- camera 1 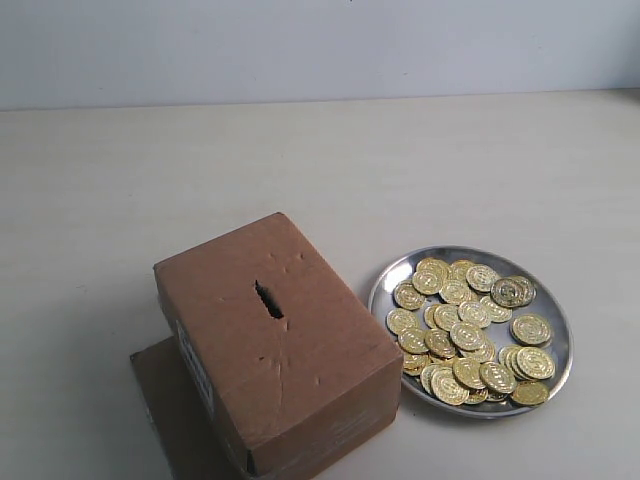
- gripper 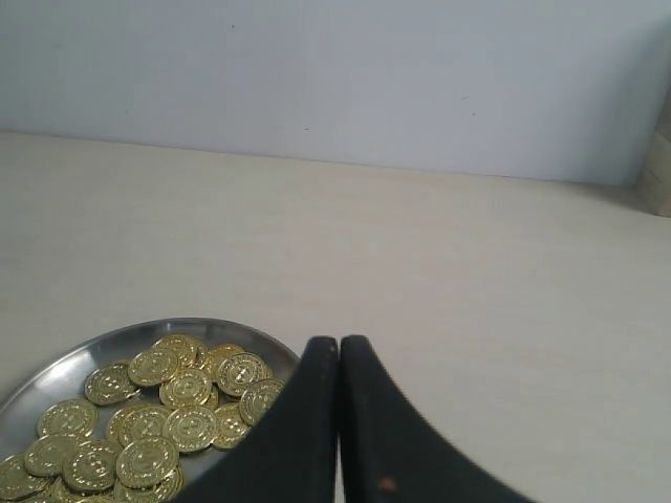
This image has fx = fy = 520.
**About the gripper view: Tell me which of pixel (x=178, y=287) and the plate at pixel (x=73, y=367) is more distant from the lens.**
pixel (x=178, y=287)

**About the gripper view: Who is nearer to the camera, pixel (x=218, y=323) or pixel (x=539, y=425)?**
pixel (x=539, y=425)

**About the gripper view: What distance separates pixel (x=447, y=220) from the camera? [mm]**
about 556 millimeters

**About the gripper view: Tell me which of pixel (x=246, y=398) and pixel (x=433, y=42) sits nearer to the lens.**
pixel (x=246, y=398)

